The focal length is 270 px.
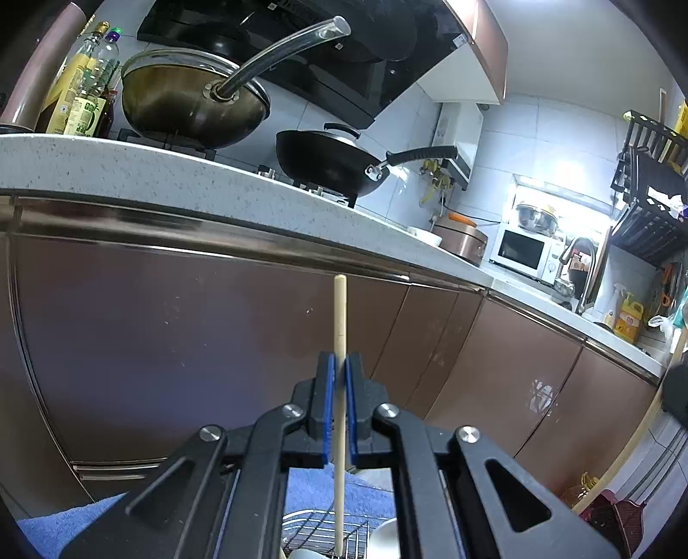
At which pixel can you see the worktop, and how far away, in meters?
(129, 168), 0.138 meters

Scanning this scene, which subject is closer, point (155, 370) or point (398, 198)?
point (155, 370)

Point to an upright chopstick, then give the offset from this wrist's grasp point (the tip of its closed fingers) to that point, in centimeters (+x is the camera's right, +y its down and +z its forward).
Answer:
(340,318), offset (0.0, -2.0, -0.2)

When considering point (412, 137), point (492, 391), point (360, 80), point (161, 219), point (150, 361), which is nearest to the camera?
point (161, 219)

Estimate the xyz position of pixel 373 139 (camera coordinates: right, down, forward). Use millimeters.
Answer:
(144, -642, 998)

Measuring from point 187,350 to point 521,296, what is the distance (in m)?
1.00

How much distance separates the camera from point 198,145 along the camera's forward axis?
15.28 inches

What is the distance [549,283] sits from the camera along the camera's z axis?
107.8 cm

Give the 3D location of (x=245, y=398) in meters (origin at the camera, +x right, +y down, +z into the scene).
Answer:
(-0.127, 0.147, 0.315)

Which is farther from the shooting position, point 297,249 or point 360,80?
point 360,80

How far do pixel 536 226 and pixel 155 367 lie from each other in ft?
5.42

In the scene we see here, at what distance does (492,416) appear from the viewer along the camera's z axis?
822mm

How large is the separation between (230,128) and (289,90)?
477mm

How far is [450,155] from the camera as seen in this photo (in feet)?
1.51

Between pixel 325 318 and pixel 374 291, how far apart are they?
0.314 feet

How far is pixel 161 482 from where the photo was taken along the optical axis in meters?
0.04

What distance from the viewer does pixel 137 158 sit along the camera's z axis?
0.14 m

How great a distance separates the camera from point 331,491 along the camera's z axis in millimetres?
280

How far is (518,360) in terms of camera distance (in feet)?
2.58
